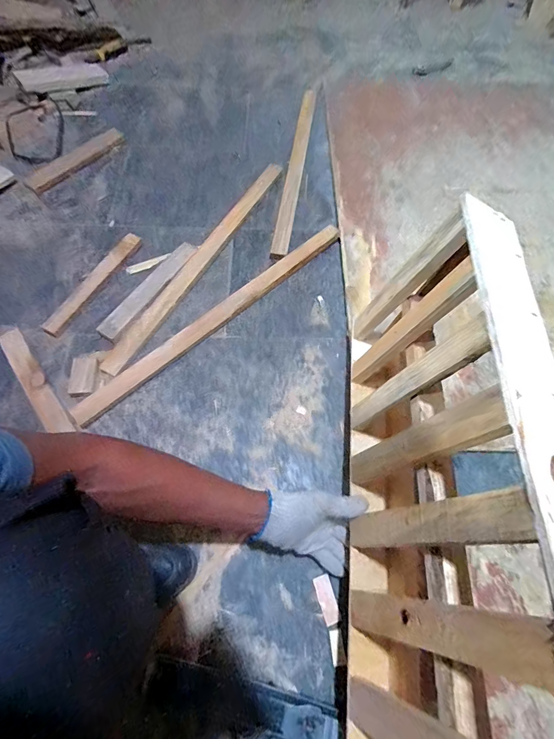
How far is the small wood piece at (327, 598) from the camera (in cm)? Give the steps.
Edges: (319, 575), (336, 625)
Actual span ≈ 7.8 cm
Span in the image = √((336 − 319)² + (625 − 575)²) = 53 px
Focal length ≈ 350 px
Depth = focal length × actual span ÷ span in the image = 350 × 7.8 ÷ 53 = 51.5 cm
